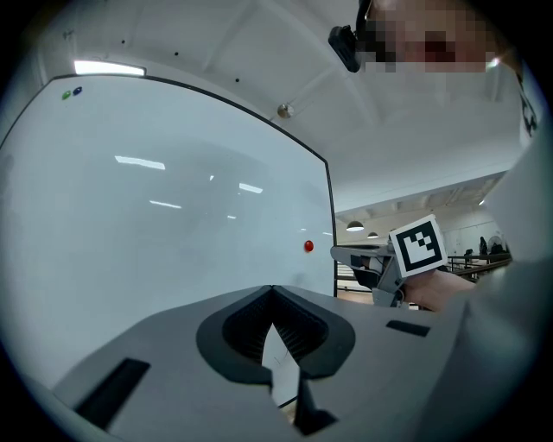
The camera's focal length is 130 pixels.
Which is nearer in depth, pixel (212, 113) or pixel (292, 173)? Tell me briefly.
Pixel (212, 113), it seems.
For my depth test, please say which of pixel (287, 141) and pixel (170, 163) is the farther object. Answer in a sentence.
The farther one is pixel (287, 141).
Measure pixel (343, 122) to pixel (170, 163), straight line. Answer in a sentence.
It comes to 273.8 cm.
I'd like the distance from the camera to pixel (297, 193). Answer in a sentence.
Pixel (297, 193) sits about 35.7 cm away.
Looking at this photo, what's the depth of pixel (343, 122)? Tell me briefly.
Around 185.4 cm.
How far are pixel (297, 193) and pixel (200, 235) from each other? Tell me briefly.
Somewhere around 26.5 cm.
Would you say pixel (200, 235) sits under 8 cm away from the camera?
No.
